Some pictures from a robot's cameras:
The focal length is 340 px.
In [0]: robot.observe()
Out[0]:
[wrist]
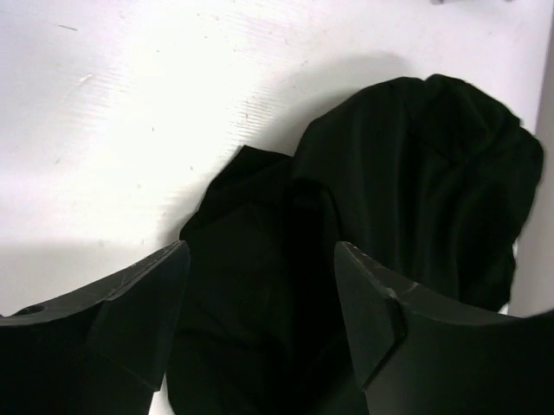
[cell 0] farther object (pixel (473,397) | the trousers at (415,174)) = the trousers at (415,174)
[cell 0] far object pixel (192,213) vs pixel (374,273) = pixel (192,213)
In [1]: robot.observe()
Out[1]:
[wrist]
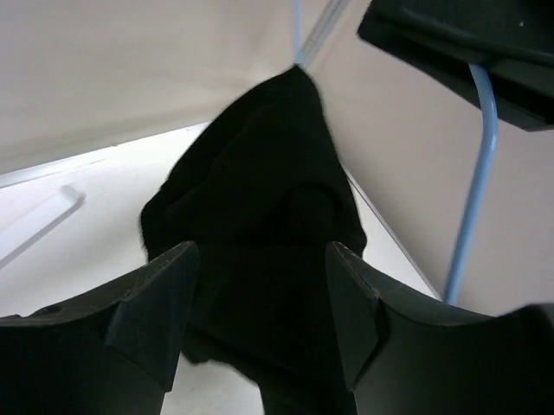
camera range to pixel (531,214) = 539 mm
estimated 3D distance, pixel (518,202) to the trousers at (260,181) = 505 mm
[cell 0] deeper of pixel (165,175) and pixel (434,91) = pixel (434,91)
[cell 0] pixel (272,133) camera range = 306 mm
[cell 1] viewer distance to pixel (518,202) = 548 mm
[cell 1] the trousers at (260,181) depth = 246 mm
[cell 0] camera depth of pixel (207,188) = 280 mm
